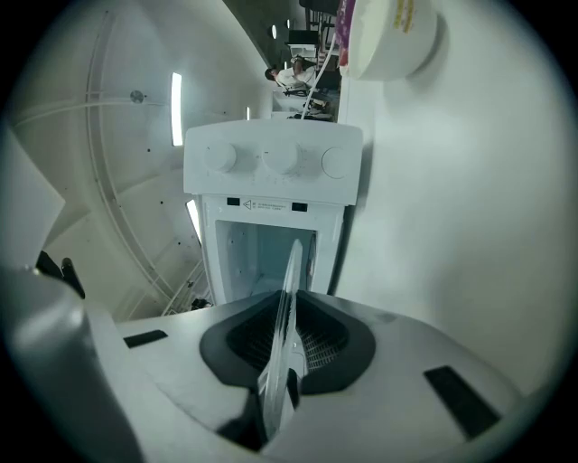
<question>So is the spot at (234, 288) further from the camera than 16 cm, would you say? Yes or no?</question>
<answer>Yes</answer>
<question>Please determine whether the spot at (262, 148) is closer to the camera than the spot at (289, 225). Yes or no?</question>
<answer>Yes</answer>
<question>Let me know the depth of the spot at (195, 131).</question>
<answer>Somewhere near 14.0 cm.</answer>
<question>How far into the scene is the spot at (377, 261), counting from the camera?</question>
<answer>12.6 cm from the camera.</answer>
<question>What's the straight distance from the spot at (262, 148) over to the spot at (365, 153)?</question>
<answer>Close to 13.8 cm.</answer>
